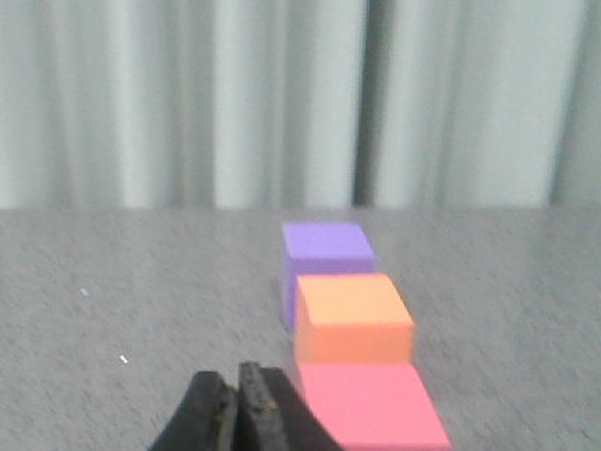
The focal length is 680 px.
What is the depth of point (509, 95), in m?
0.695
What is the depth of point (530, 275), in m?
0.576
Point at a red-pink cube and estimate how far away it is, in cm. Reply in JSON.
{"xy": [375, 408], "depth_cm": 32.0}
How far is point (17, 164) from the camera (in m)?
0.690
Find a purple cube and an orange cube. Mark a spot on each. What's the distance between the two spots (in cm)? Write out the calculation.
Purple cube: at (315, 247), depth ≈ 48.4 cm
Orange cube: at (353, 319), depth ≈ 39.2 cm
Difference in the image plane ≈ 4.4 cm
Depth difference = 48.4 − 39.2 = 9.2 cm
Distance = √(difference in the image plane² + depth difference²) = √(4.4² + 9.2²) = 10.2 cm
